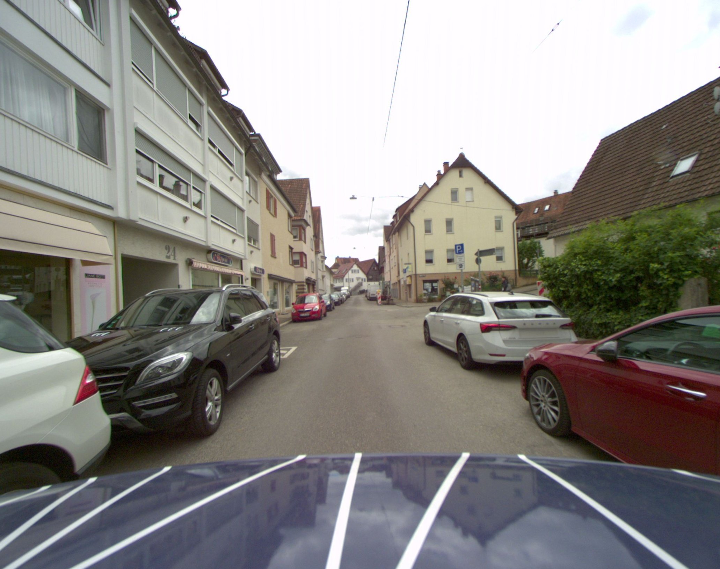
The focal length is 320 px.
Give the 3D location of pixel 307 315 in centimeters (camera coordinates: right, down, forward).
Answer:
(-281, 169, 1718)

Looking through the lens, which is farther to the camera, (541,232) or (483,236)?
(541,232)

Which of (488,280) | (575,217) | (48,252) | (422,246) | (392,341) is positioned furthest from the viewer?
(422,246)

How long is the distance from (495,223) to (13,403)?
3399 centimetres

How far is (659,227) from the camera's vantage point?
620cm

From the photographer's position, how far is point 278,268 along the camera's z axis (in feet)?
75.5

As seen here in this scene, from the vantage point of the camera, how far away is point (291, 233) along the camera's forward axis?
28.3 m

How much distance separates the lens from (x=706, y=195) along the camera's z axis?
12529 millimetres

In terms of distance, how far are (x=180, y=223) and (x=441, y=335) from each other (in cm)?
846

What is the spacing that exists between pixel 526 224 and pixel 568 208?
28.2m

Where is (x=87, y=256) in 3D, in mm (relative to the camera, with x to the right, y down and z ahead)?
(-4924, -493, 5753)

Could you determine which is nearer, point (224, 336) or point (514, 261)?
point (224, 336)

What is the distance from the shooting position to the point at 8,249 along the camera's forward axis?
4464 mm

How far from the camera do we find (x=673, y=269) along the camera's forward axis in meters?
5.54

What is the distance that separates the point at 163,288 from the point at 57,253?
518 cm

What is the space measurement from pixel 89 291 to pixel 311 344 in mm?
5889

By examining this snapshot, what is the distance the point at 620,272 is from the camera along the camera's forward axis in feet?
22.2

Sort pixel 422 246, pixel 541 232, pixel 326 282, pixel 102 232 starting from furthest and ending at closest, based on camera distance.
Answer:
pixel 326 282 → pixel 541 232 → pixel 422 246 → pixel 102 232

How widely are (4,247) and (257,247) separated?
14.7 meters

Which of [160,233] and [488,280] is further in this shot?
[488,280]

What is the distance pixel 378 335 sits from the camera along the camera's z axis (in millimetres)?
11909

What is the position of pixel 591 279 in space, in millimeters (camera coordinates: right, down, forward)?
(5336, -115, 7328)

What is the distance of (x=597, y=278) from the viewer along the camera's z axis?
7.27 m
